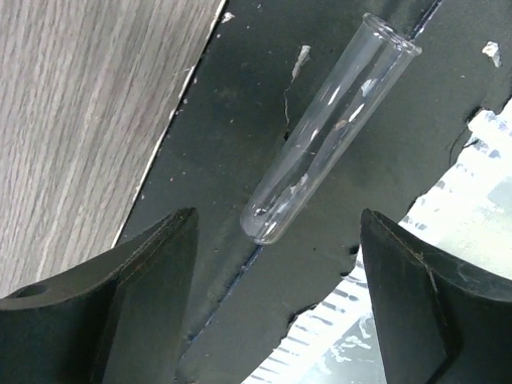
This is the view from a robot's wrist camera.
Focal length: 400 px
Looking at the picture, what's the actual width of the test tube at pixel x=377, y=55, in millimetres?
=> 22
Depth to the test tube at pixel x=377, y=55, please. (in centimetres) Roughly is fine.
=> 14
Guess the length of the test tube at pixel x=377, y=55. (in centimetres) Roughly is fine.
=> 11
